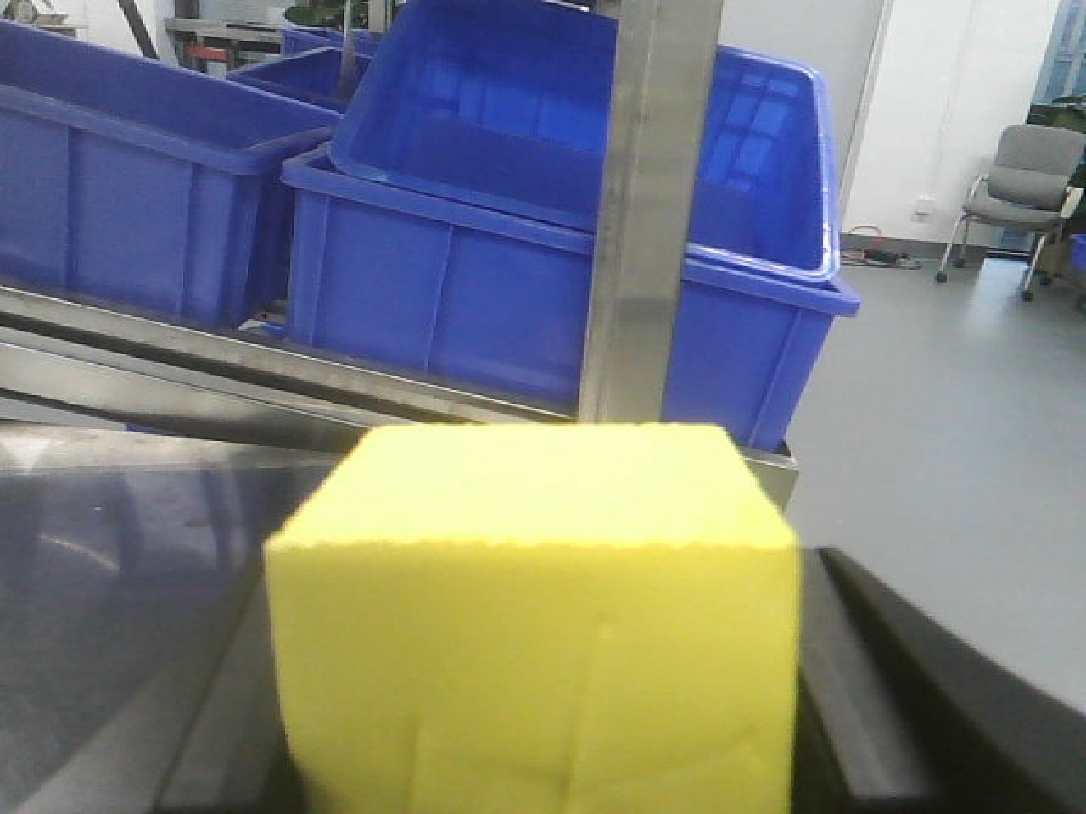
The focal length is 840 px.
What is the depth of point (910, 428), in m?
2.758
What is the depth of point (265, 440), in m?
0.684
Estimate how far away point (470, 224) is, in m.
0.669
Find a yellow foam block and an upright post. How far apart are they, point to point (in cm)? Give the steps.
Yellow foam block: pixel (533, 609), depth ≈ 7.5 cm
Upright post: pixel (654, 204), depth ≈ 59.3 cm
Offset across the image ≈ 16.5 cm
Depth offset = 59.3 - 7.5 = 51.8 cm
Straight-line distance = √(offset across the image² + depth offset²) = √(16.5² + 51.8²) = 54.4 cm
